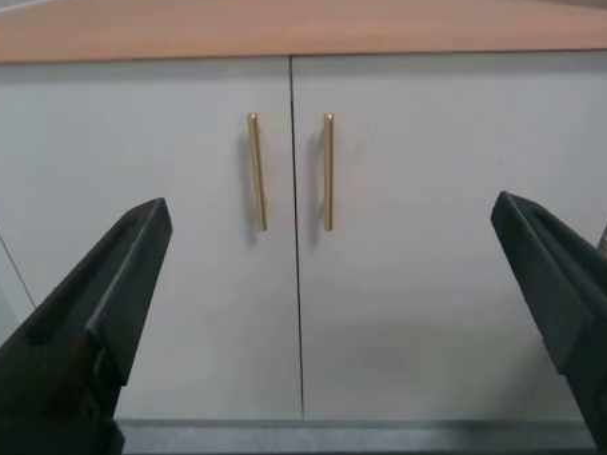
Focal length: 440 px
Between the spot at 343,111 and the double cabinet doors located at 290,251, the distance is 0.208 metres.
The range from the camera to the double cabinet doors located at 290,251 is 0.592 metres.
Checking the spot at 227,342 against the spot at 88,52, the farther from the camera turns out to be the spot at 227,342.
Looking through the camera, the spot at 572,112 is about 0.472 metres away.
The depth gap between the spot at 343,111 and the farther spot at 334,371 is 0.280 metres.
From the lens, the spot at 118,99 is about 0.468 metres away.
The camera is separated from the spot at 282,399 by 0.805 metres.
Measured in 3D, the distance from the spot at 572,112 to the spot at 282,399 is 0.651 metres.
